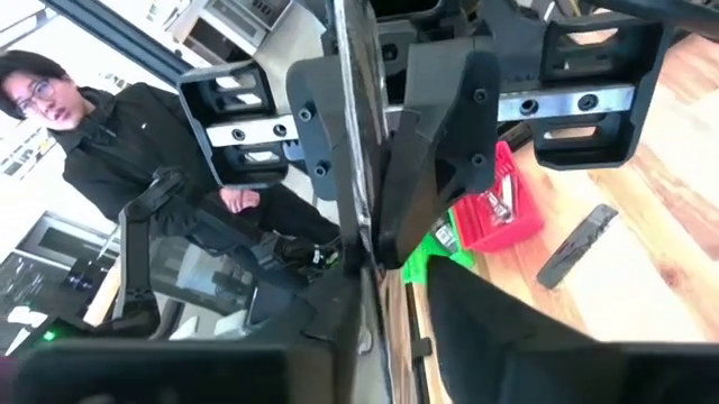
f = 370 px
How far away from the viewer does the surface at <494, 357> sit? Give it in cm. No need to be exact.
Along the camera's viewing axis, the surface at <494, 357> is 6cm out.
How far away from the viewer does the surface at <520, 228> sit? Give it in cm. No need to be exact.
Along the camera's viewing axis, the surface at <520, 228> is 50cm out.
How far away from the viewer does the surface at <703, 158> sit? Give it in cm. No need to be exact.
Along the camera's viewing axis, the surface at <703, 158> is 40cm out.
How far away from the viewer does the surface at <209, 113> sit? Give it in cm. No need to be exact.
Along the camera's viewing axis, the surface at <209, 113> is 17cm out.
How far away from the viewer does the surface at <473, 48> sit? Give it in cm. No need to be exact.
Along the camera's viewing axis, the surface at <473, 48> is 12cm out.
How far away from the viewer does the surface at <381, 183> sit? Give it in cm. No need to be exact.
Along the camera's viewing axis, the surface at <381, 183> is 10cm out.
Report the depth value at the surface at <598, 118>. Give it in cm. No need to be exact.
As far as I can tell, the surface at <598, 118> is 15cm from the camera.
Tell me the distance between the surface at <381, 183> and the surface at <473, 48>. Give it in cm. No need to be exact.
The segment joining the surface at <381, 183> and the surface at <473, 48> has a length of 6cm.
